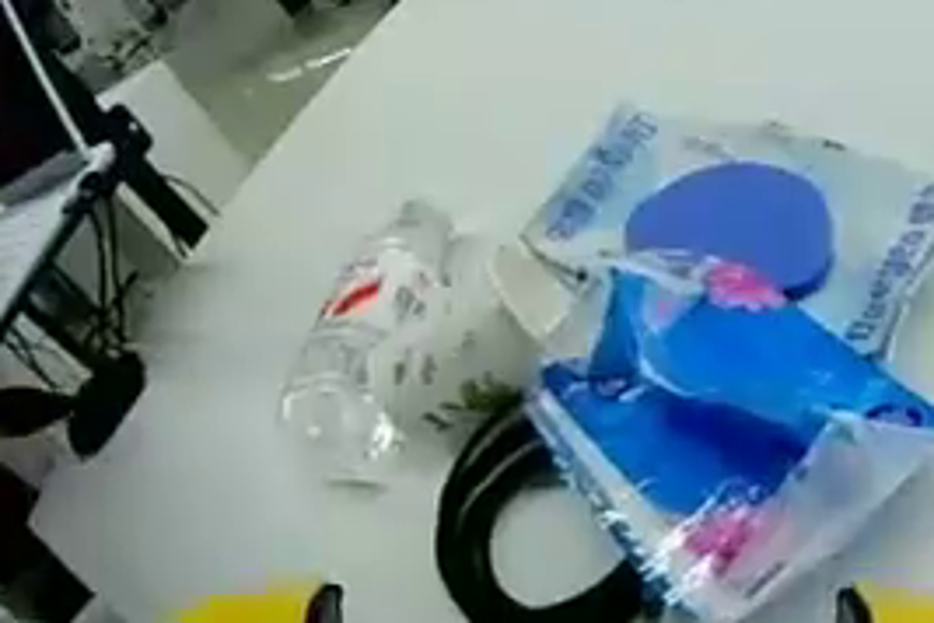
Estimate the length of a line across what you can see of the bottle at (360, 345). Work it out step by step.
Actual size ~ 15.4 cm
Opposite edges: (323, 473), (400, 207)
Size in the image = sqrt((400 - 323)**2 + (473 - 207)**2) = 277 px
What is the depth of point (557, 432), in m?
0.272
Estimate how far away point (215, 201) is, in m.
1.991
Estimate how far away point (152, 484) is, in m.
0.432
